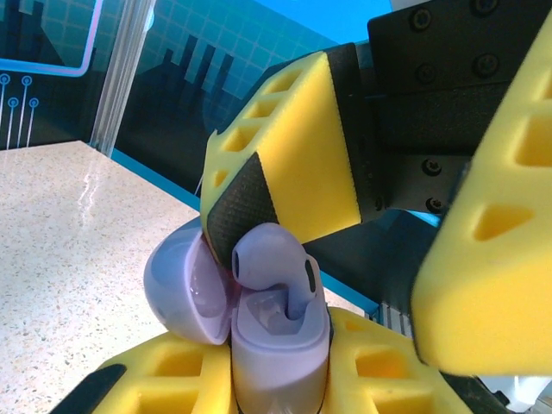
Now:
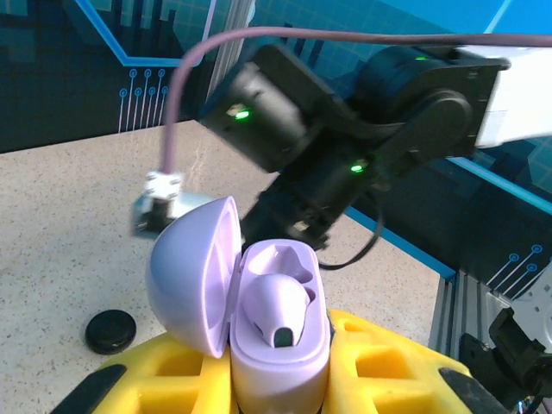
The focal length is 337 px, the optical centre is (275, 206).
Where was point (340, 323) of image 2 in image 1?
on the gripper
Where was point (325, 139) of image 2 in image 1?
hidden
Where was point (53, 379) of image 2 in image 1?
out of view
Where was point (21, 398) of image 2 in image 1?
out of view
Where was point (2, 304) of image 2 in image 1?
out of view
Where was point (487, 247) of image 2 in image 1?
[407, 277]
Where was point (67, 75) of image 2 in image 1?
out of view
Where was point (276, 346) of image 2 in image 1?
moved
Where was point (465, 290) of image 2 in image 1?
[389, 323]
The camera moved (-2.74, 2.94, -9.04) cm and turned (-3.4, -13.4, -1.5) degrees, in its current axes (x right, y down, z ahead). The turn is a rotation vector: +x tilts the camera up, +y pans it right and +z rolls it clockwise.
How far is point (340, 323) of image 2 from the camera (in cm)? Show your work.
Match in image 1: it moves with the camera, so can't triangulate
Depth by eye ≈ 7.6 cm
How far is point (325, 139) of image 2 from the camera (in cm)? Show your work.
Match in image 1: hidden, so can't triangulate
Depth by eye ≈ 22.6 cm
